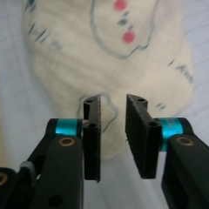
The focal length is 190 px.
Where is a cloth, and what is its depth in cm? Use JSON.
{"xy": [92, 56], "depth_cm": 13.7}
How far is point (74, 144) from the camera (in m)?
0.07
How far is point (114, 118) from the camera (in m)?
0.13
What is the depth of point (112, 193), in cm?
12.3
